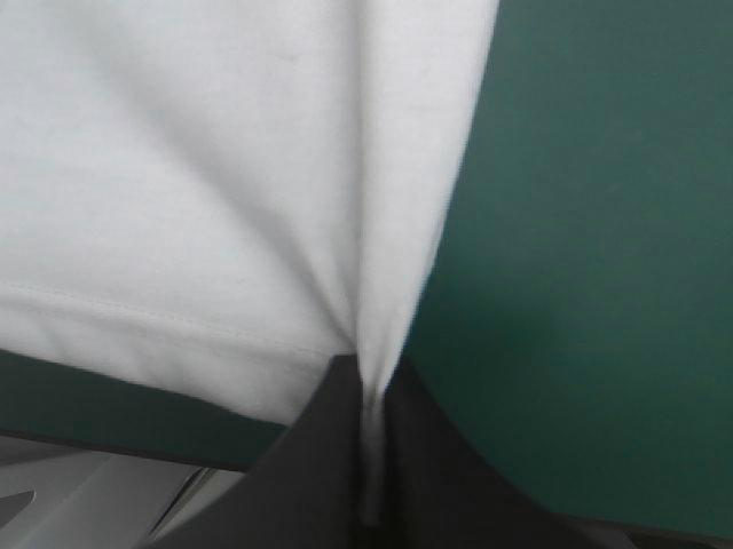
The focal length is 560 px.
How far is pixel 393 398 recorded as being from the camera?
0.322 feet

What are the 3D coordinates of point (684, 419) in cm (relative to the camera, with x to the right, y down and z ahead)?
(9.3, 5.0, 16.7)

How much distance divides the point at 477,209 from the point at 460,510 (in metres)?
0.105

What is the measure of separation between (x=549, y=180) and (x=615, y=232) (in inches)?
0.95

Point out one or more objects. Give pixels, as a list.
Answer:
- stitched hem [139, 315]

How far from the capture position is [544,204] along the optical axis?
16.0 centimetres

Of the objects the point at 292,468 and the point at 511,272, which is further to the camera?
the point at 511,272

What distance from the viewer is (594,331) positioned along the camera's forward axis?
16.5 centimetres

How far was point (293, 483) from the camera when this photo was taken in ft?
0.239

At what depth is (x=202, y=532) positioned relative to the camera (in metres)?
0.061

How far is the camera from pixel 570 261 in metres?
0.162

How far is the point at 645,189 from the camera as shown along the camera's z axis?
160 mm

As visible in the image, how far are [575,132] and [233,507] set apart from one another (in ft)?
0.440

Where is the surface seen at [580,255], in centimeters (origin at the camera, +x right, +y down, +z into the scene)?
(6.1, 0.2, 16.2)

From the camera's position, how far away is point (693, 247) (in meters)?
0.161

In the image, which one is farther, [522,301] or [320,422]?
[522,301]

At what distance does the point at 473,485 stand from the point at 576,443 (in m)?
0.111

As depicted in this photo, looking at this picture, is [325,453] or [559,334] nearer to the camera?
[325,453]
